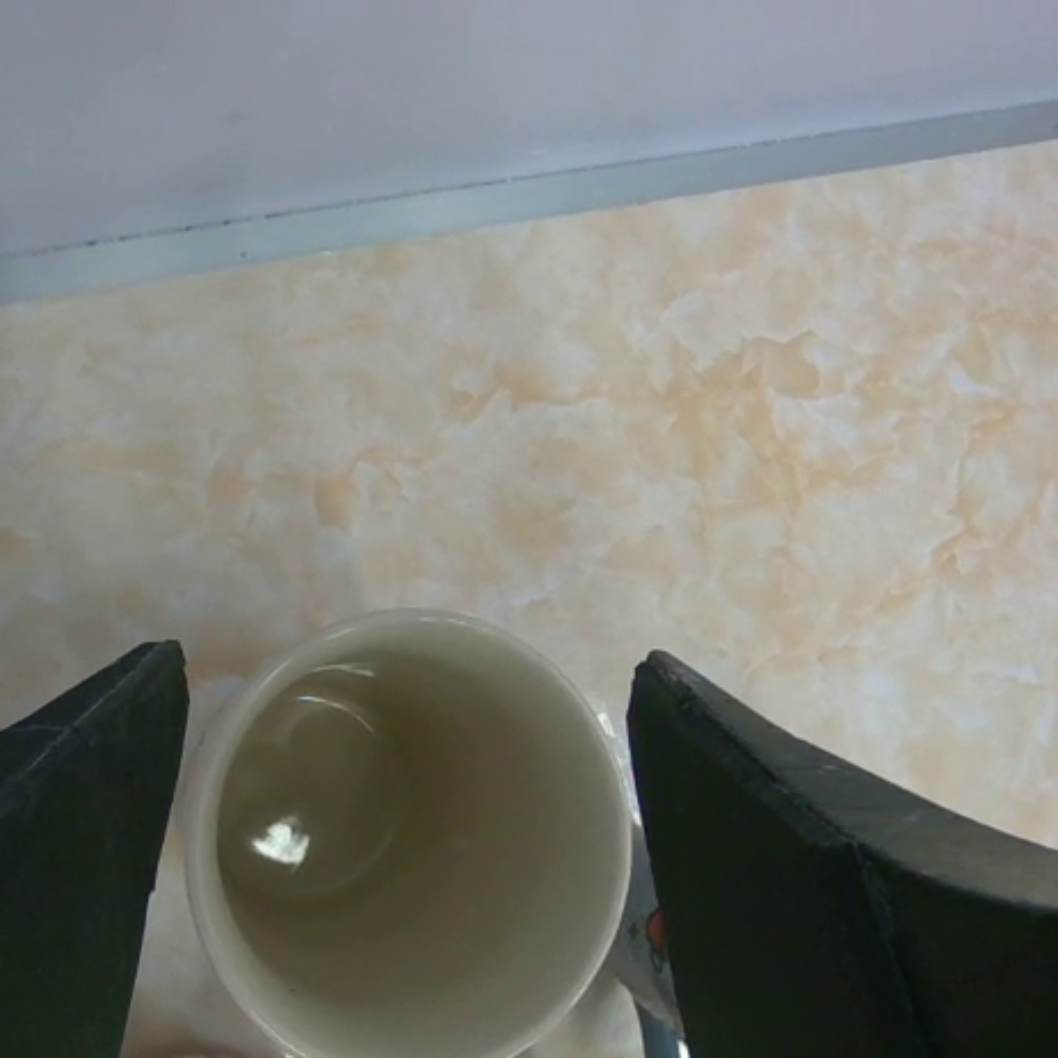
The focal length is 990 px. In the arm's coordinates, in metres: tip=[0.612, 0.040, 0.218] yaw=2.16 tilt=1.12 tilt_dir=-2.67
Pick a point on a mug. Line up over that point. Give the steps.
Mug: pixel (405, 778)
Where the gripper would land: (267, 732)
Offset right in the image ≈ 0.045 m
Offset up in the image ≈ -0.014 m
Image right, in the arm's axes = (cos(yaw), sin(yaw)) = (cos(2.16), sin(2.16)) = (-0.556, 0.831)
Image up, in the arm's axes = (-sin(yaw), cos(yaw)) = (-0.831, -0.556)
Move = offset right * image right + offset up * image up = 0.045 * (-0.556, 0.831) + (-0.014) * (-0.831, -0.556) = (-0.013, 0.045) m
Target = tip + move = (0.612, 0.040) + (-0.013, 0.045) = (0.599, 0.085) m
Length of the move = sqrt((-0.013)^2 + 0.045^2) = 0.047 m
Lined up before the move (within 0.02 m)? 0.047 >= 0.02, so no
